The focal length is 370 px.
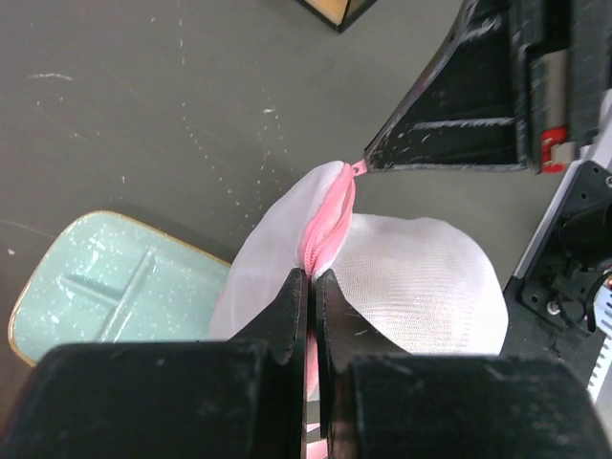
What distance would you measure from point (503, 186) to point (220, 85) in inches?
12.99

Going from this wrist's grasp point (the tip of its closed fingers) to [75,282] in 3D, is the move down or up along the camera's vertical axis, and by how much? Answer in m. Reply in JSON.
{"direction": "down", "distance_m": 0.026}

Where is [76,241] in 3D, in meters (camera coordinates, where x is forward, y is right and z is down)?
(0.317, -0.201, 0.010)

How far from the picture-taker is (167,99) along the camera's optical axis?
383 mm

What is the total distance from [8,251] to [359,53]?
0.407 m

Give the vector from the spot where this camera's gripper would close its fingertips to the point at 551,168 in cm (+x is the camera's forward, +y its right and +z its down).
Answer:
(0.5, 9.9, -4.5)

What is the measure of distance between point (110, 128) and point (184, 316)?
201 millimetres

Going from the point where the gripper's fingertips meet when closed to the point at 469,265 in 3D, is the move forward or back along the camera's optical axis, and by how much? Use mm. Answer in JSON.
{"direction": "forward", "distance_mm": 47}

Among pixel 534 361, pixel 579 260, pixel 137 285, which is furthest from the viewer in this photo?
pixel 579 260

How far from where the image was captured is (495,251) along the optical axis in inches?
15.59

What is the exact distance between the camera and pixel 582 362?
37.5 cm

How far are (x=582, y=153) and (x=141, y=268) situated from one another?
321 millimetres

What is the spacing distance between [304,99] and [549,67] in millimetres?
300

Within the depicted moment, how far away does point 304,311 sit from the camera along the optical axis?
9.9 cm

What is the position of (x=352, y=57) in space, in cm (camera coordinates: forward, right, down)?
(42.8, 4.8, -19.8)

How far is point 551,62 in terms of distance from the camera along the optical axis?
0.132m

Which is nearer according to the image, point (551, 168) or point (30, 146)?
point (551, 168)

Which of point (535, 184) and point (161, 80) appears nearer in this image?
point (161, 80)

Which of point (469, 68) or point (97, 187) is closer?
point (469, 68)

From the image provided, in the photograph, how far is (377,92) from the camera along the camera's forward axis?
0.422 metres

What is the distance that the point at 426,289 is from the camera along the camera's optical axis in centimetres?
18.2

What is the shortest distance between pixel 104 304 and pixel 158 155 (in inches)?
5.86

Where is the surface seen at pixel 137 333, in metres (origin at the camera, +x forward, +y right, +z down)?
(0.317, -0.148, 0.088)

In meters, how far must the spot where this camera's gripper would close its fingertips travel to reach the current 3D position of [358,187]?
0.254

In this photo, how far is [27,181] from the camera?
1.129ft

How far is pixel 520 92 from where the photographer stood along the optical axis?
0.148m

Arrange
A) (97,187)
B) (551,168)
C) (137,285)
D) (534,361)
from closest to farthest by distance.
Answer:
(534,361) < (551,168) < (137,285) < (97,187)
